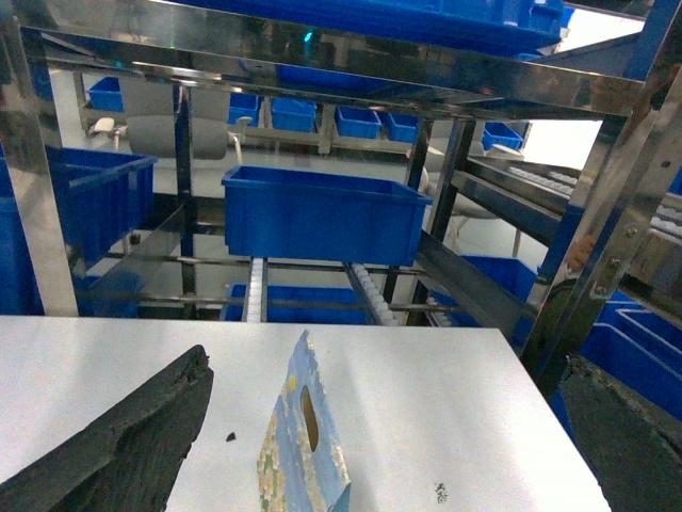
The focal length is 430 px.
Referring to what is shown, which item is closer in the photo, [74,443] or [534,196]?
[74,443]

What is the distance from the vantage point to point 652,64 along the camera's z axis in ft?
1.524

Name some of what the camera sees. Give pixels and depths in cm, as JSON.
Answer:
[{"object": "table", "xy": [459, 394], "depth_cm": 49.3}]

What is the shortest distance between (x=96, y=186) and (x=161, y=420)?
79.6 cm

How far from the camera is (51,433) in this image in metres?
0.377

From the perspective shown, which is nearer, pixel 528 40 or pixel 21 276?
pixel 528 40

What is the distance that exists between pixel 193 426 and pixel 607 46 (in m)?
0.667

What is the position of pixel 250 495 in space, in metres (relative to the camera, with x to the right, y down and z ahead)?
(-0.081, 0.192, 0.348)

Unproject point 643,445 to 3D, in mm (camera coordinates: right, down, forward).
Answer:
(53, 33, 75)

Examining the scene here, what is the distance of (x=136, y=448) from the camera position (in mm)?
71

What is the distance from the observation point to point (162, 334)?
49.9 centimetres

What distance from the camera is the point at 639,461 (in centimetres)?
7.7

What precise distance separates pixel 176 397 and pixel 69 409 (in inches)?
16.22

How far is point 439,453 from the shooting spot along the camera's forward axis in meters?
0.418

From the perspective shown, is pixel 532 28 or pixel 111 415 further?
pixel 532 28

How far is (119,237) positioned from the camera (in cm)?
92.1

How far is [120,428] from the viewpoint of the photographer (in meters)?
0.070

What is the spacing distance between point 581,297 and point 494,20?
1.394ft
